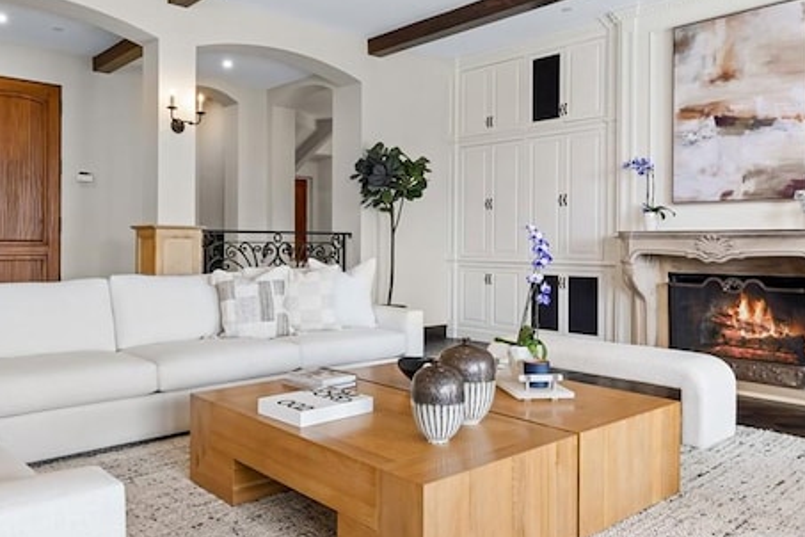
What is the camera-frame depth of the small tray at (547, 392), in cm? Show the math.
Opposite edges: (499, 388), (568, 387)
Real size across the line of sight: about 26.6 cm
Size in pixels = sqrt((568 - 499)^2 + (388 - 387)^2) = 69 px
Focal length: about 660 px
Depth = focal length * real size / size in pixels = 660 * 26.6 / 69 = 254.4 cm
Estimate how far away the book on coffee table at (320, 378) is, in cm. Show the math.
Opposite edges: (284, 380), (356, 375)
Real size across the line of sight: about 30.0 cm
Size in pixels = sqrt((356 - 284)^2 + (380 - 375)^2) = 72 px
Depth = focal length * real size / size in pixels = 660 * 30.0 / 72 = 275.0 cm
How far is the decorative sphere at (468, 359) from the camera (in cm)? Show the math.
Opposite edges: (439, 360), (496, 360)
Real size across the line of sight: about 18.6 cm
Size in pixels = 496 - 439 = 57 px
Depth = focal length * real size / size in pixels = 660 * 18.6 / 57 = 215.4 cm
